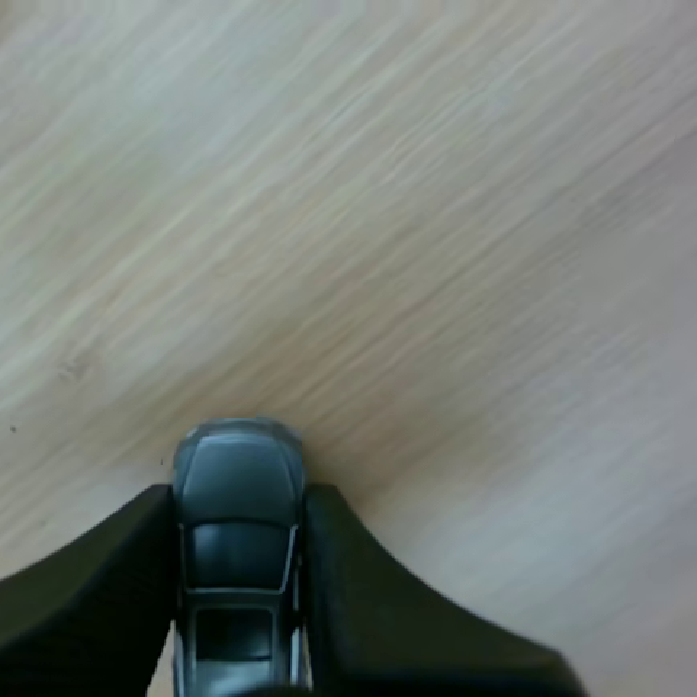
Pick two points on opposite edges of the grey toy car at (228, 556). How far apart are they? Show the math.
True size ≈ 2.2 cm
Edges: (182, 556), (298, 556)
Apparent size = 298 - 182 = 116 px
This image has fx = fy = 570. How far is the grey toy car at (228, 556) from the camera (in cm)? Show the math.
Depth = focal length · true size / apparent size = 570 · 2.2 / 116 = 10.8 cm
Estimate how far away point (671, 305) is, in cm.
11.7
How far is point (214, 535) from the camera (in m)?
0.105
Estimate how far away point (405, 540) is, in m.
0.124
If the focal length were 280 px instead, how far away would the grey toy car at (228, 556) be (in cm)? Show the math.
Depth = focal length · true size / apparent size = 280 · 2.2 / 116 = 5.3 cm
